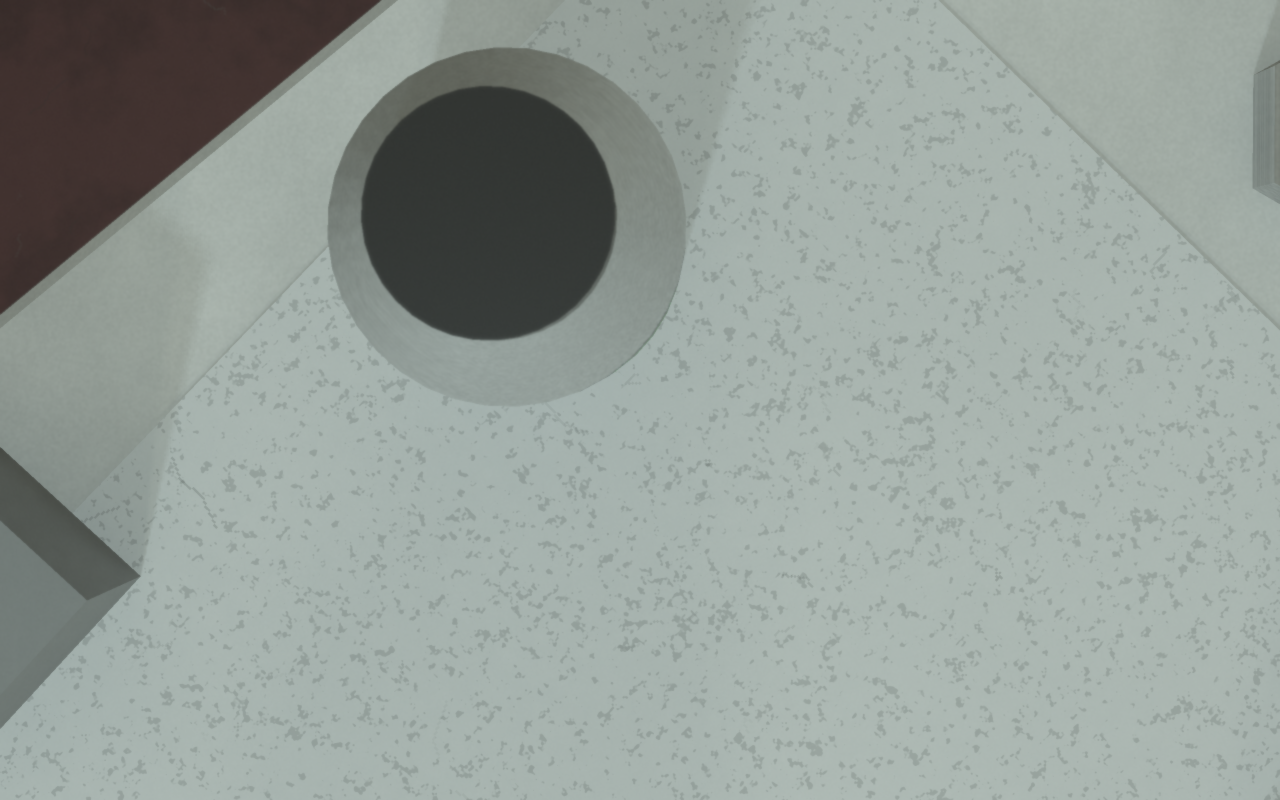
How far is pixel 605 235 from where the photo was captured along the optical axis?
337 millimetres

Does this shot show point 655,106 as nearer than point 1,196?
Yes

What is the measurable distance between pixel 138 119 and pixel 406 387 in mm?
848

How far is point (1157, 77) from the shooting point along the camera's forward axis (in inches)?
18.48

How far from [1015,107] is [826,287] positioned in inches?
1.68

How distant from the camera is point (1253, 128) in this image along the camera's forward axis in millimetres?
469

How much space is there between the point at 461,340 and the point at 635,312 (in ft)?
0.082

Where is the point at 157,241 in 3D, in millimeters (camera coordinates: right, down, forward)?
(-79, -26, 471)

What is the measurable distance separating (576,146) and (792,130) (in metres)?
0.137

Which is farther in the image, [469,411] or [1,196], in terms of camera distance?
[1,196]

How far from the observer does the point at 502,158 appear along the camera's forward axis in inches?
13.26

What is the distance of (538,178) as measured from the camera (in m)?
0.337

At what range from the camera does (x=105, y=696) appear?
47.2cm

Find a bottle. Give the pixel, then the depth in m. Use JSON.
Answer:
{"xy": [507, 227], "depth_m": 0.337}

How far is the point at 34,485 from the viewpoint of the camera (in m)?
0.467

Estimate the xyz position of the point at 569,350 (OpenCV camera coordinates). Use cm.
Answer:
(-0.9, -0.6, 36.5)

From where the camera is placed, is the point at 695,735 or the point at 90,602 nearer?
the point at 90,602

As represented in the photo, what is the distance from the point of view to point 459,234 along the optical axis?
1.105 ft
